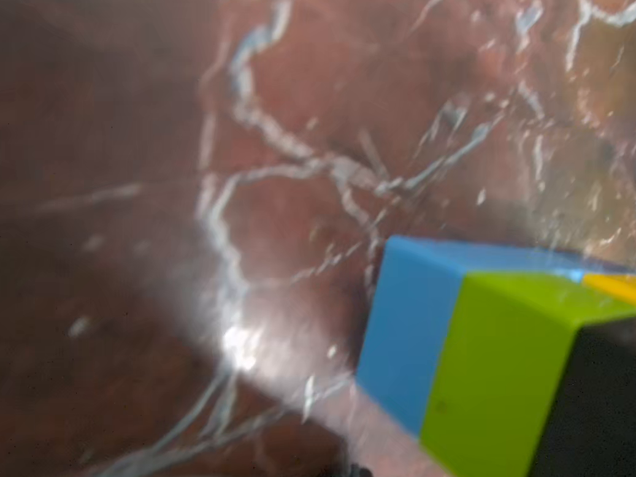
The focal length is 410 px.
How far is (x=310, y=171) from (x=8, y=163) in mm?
39

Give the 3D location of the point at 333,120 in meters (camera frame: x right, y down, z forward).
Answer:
(0.003, -0.018, 0.068)

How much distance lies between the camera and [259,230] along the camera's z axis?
6.6 cm

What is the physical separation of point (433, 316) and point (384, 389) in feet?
0.065

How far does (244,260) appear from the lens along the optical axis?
0.066m

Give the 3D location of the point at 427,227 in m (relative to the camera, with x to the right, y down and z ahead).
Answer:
(0.024, -0.002, 0.088)

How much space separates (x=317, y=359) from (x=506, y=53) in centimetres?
7.2

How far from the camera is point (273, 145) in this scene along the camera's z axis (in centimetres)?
6.4

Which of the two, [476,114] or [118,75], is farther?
[476,114]

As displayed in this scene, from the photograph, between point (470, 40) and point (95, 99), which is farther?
point (470, 40)

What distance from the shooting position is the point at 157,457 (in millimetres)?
67

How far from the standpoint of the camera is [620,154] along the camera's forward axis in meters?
0.132

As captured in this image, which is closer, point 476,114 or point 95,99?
point 95,99

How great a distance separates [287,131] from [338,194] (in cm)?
1.4

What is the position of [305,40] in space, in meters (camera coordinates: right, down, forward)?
(-0.002, -0.027, 0.062)

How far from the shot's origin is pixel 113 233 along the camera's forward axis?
55 millimetres

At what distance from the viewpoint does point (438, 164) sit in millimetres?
84

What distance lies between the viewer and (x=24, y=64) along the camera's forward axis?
4.6 centimetres

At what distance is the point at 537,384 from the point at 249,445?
0.169ft

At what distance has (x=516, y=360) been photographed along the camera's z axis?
0.058 metres
